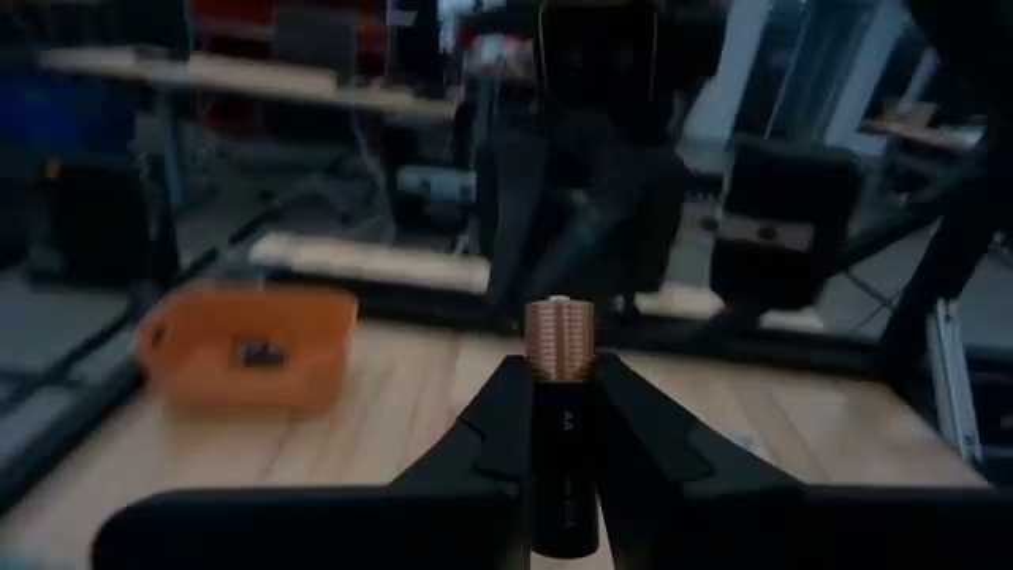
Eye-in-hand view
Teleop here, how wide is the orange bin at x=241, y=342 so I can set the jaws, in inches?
6.0 in.

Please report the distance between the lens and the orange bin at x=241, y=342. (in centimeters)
45.7 cm.

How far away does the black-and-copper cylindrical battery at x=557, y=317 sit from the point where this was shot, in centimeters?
10.2 cm.

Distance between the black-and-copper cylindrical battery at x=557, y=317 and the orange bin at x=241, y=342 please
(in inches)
17.2 in.

